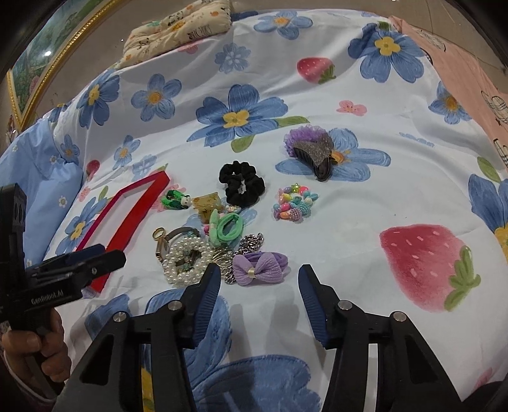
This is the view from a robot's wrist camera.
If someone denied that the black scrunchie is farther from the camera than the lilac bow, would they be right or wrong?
wrong
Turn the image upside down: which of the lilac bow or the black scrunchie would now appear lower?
the black scrunchie
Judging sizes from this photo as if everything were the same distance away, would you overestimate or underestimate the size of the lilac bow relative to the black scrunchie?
overestimate
